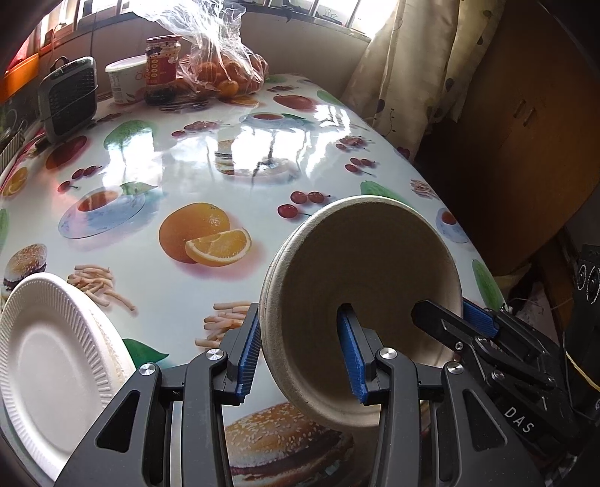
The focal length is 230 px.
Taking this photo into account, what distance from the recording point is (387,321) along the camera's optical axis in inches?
5.80

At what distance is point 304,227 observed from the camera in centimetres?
10.8

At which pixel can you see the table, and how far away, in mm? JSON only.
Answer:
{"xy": [158, 161], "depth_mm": 215}

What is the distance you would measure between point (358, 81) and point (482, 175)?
24.00 inches

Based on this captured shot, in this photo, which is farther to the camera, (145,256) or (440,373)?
(145,256)

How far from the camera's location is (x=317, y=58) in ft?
1.744

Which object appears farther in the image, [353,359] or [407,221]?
[407,221]

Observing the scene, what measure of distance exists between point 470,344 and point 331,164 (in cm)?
26.8

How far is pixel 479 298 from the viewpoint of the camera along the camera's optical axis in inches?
9.09

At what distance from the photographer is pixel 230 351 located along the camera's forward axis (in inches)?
3.13

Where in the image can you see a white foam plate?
(49, 356)

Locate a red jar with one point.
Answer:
(163, 64)

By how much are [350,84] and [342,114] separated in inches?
14.45

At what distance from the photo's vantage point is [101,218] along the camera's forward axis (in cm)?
15.8

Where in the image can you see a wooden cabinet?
[525,131]

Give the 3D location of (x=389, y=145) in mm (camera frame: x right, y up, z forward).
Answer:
(170, 199, 378)

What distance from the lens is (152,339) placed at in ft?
0.414

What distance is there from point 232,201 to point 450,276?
0.639ft

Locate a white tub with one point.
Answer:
[126,79]

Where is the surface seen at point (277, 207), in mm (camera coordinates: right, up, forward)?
(-21, 43, 223)

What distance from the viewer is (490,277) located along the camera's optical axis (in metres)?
0.271

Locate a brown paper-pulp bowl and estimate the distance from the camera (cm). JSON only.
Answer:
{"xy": [360, 262], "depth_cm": 14.5}
